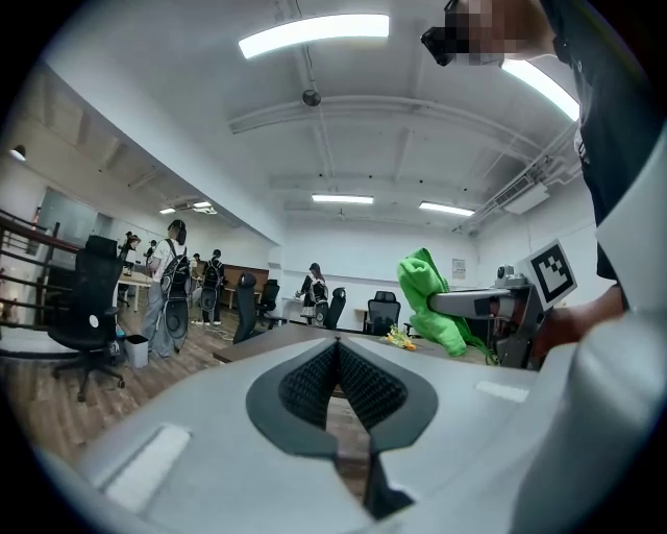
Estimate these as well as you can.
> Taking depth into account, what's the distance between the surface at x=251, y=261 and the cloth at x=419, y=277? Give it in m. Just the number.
4.97
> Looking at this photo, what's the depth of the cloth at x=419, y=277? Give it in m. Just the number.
0.18
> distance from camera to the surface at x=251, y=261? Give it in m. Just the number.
4.39
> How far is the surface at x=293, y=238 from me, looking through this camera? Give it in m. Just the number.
4.37
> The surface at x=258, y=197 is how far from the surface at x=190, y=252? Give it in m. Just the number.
4.17
